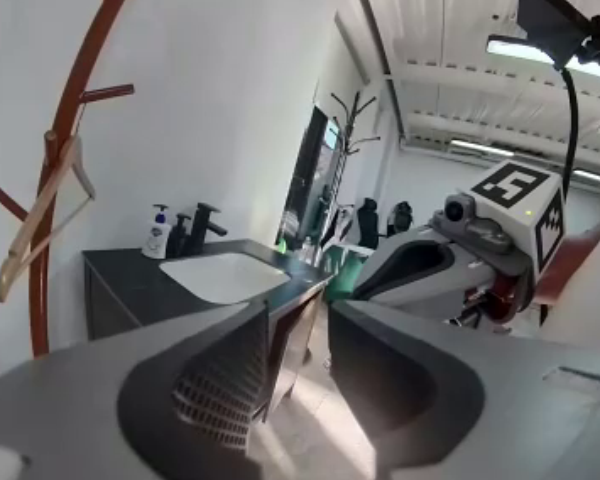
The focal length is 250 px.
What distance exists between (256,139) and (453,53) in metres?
2.552

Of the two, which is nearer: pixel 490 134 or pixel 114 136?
pixel 114 136

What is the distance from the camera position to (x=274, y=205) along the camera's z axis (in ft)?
4.758

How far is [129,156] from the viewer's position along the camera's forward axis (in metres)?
0.640

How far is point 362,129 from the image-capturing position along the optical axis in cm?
278.7

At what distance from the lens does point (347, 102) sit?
239.1 centimetres

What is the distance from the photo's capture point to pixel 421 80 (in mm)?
2566

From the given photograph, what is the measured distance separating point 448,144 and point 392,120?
1.399 metres

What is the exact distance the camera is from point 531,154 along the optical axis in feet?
11.400

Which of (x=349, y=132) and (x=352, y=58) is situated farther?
(x=352, y=58)

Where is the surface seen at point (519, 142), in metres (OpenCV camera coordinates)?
(3.748, -1.442, 3.308)

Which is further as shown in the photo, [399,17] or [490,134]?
[490,134]

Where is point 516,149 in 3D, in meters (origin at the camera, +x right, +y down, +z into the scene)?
(3.919, -1.421, 3.575)

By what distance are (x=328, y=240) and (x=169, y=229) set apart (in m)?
0.968

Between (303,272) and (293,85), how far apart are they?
37.85 inches

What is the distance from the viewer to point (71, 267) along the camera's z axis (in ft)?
1.980

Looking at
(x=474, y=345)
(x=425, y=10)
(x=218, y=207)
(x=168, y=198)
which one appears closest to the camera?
(x=474, y=345)

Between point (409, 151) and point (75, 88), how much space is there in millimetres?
5144

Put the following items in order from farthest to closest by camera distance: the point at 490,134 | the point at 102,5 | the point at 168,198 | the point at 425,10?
the point at 490,134 → the point at 425,10 → the point at 168,198 → the point at 102,5

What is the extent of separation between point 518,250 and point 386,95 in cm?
372.3

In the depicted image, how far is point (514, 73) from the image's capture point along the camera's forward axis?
76.05 inches

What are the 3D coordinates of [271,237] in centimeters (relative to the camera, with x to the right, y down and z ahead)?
(-17.2, -1.3, 153.4)

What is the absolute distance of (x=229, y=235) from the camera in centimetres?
118.6
